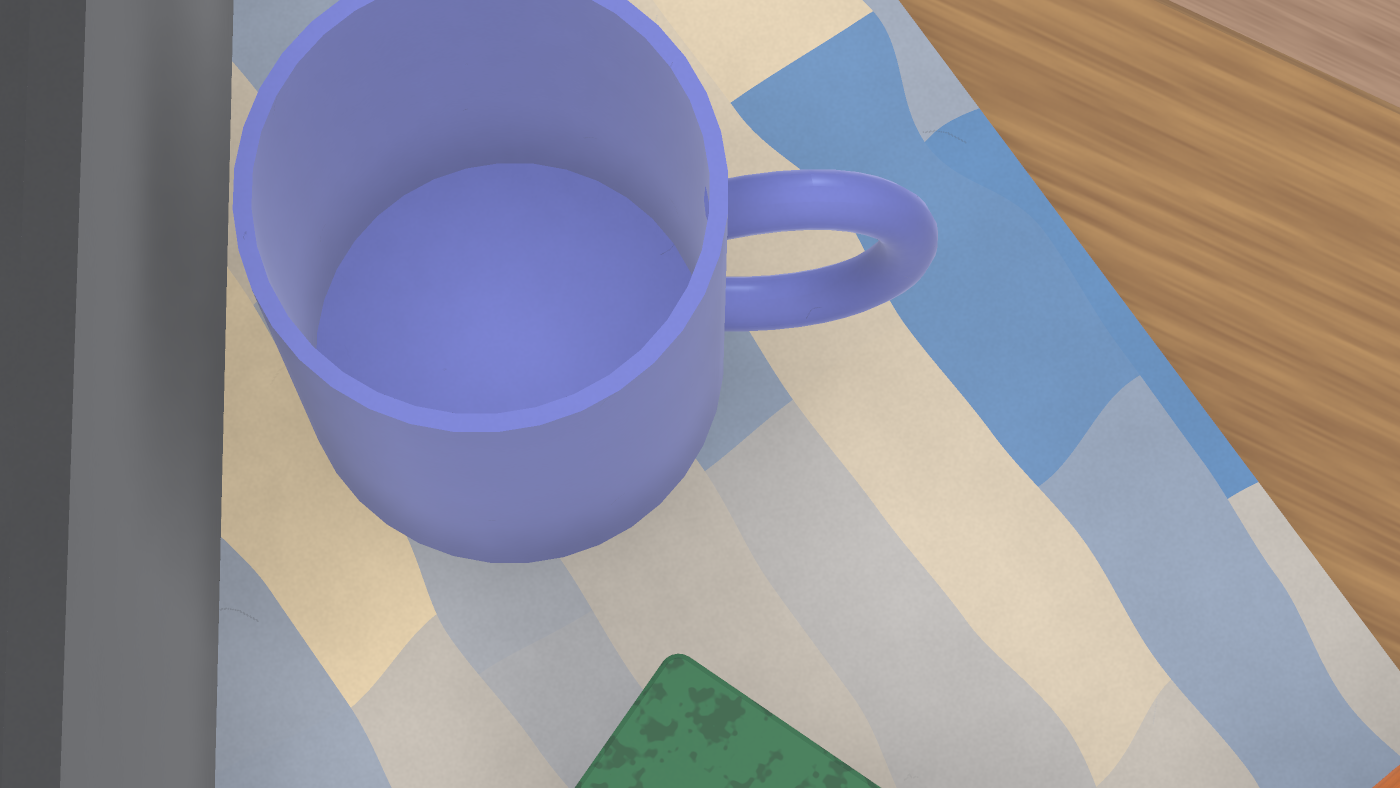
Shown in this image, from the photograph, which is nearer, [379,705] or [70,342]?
[70,342]

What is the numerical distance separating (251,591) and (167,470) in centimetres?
7.3

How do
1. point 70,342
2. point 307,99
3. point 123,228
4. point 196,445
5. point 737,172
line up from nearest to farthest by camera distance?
1. point 70,342
2. point 123,228
3. point 307,99
4. point 196,445
5. point 737,172

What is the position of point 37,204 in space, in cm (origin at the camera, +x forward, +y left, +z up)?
(54.7, 9.5, 2.7)

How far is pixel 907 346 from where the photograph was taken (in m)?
0.72

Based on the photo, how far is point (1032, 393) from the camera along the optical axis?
0.72 metres

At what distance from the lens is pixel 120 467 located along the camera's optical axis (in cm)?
58.6

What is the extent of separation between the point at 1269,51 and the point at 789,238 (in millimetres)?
100

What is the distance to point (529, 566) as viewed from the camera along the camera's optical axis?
0.71 meters

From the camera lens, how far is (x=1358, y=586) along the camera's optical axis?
2.327 feet

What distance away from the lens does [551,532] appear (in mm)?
685

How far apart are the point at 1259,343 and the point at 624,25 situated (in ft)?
0.53

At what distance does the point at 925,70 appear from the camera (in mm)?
730

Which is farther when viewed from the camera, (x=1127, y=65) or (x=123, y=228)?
(x=1127, y=65)

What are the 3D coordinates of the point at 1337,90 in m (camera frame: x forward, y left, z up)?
(0.731, -0.122, 0.058)

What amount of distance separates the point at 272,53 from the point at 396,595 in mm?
108

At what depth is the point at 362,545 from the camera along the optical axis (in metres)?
0.71
